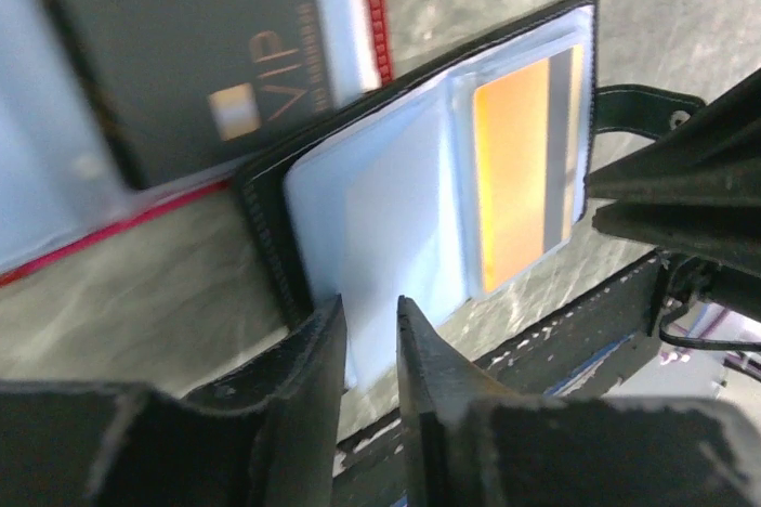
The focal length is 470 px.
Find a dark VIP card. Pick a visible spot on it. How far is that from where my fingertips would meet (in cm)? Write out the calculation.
Where the fingertips would meet: at (371, 305), depth ≈ 14.9 cm
Dark VIP card: at (198, 60), depth ≈ 9.7 cm
Ahead = object depth − fingertip depth = 9.7 − 14.9 = -5.2 cm
Right of the fingertips ≈ -3.4 cm
Down from the fingertips ≈ -5.7 cm
Total distance = √(ahead² + right² + down²) = √((-5.2)² + (-3.4)² + (-5.7)²) = 8.4 cm
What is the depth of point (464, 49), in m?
0.15
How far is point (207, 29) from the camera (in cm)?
9.6
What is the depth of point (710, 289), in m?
0.39
